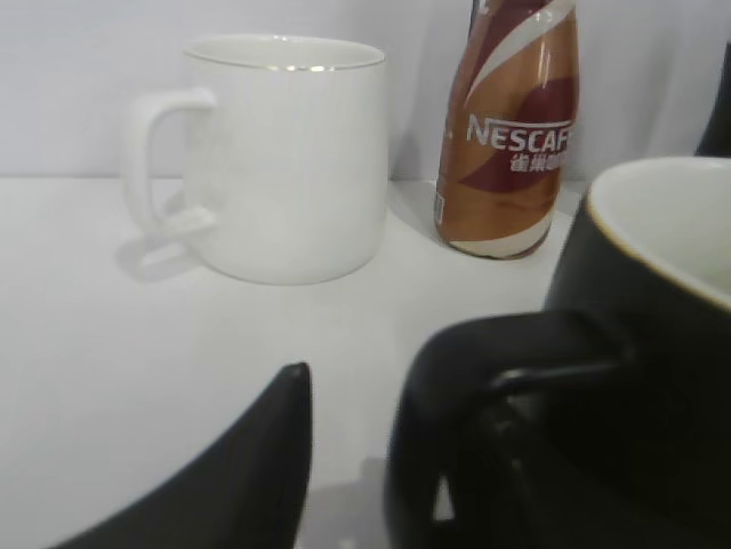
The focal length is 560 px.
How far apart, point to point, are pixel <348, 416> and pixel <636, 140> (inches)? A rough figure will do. Estimated: 12 inches.
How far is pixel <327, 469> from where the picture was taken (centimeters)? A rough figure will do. I'd say 15 centimeters.
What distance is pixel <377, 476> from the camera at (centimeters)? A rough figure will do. 15 centimeters, roughly.
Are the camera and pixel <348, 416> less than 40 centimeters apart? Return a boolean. True
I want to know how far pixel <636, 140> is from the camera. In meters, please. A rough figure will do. About 0.37 meters from the camera.
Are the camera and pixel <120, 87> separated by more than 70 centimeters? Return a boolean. False
